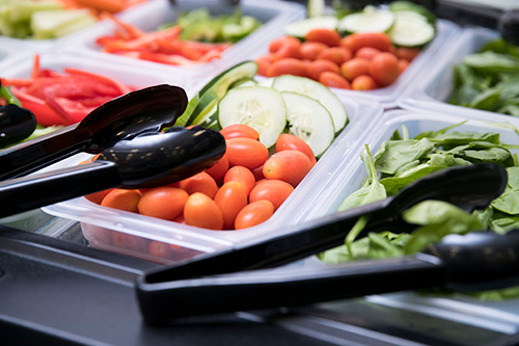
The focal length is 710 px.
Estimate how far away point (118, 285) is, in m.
0.374
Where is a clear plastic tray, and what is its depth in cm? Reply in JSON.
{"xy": [224, 238], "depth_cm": 39.3}
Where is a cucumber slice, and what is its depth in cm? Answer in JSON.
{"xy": [316, 95], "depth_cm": 52.1}
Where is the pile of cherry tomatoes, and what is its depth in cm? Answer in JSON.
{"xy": [225, 184], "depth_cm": 42.0}
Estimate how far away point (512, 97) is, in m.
0.619
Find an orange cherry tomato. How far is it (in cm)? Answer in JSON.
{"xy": [163, 202], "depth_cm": 40.2}
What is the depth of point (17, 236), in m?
0.410
